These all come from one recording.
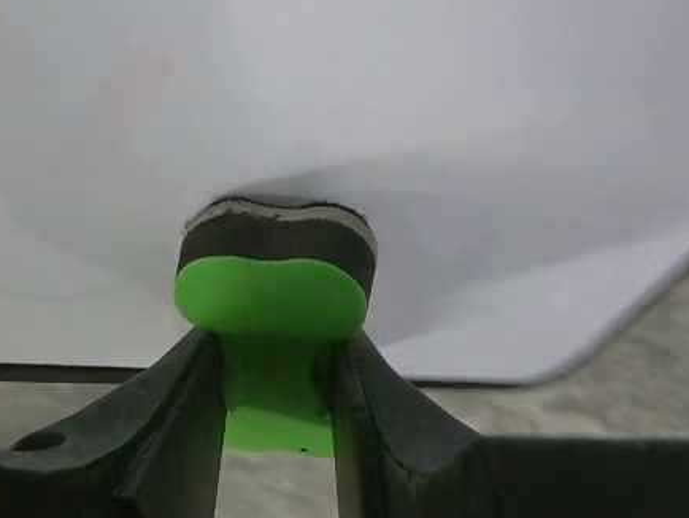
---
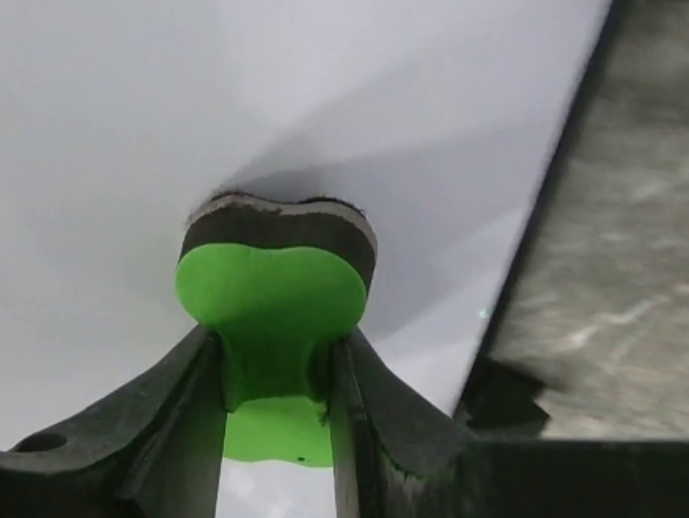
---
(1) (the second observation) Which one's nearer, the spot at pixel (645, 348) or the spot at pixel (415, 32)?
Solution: The closer one is the spot at pixel (415, 32).
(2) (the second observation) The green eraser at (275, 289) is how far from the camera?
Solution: Approximately 0.118 metres.
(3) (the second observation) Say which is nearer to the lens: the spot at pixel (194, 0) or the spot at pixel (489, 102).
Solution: It looks like the spot at pixel (194, 0) is nearer.
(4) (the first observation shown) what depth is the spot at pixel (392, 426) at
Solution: 0.082 metres, roughly.
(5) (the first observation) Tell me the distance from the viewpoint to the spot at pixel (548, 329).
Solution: Close to 0.226 metres.
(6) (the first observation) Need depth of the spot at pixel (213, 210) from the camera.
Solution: Roughly 0.117 metres.
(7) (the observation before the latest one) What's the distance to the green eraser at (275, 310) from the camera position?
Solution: Roughly 0.114 metres.
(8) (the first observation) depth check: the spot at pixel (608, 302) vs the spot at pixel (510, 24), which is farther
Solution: The spot at pixel (608, 302) is the farther one.
